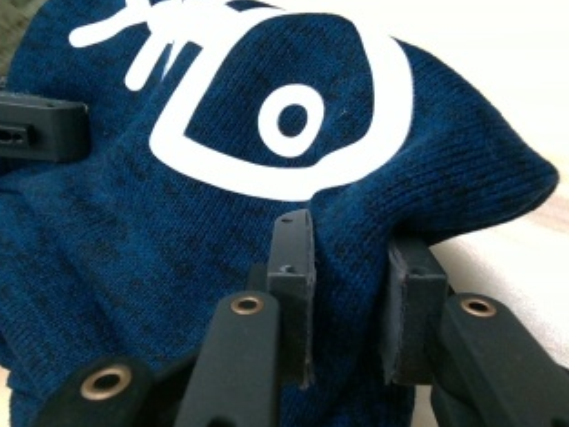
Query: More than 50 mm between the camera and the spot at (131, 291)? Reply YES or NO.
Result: YES.
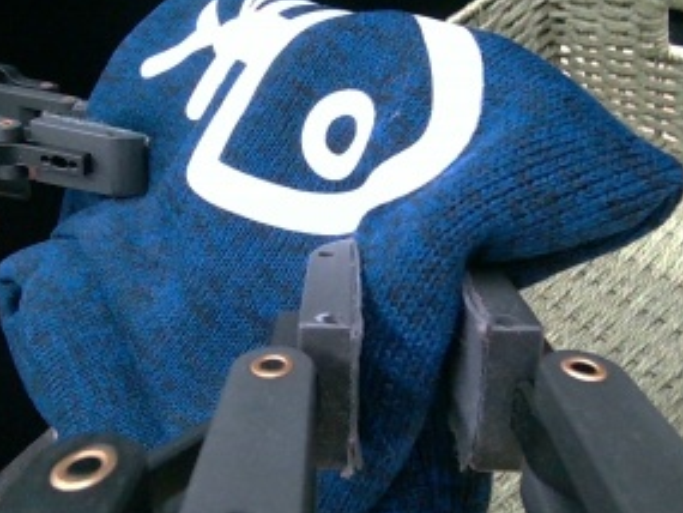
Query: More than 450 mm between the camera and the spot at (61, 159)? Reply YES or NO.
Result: NO.
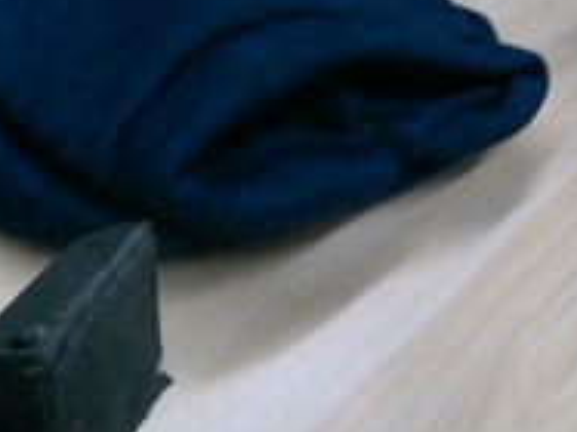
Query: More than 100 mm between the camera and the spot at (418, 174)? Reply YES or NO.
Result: YES.
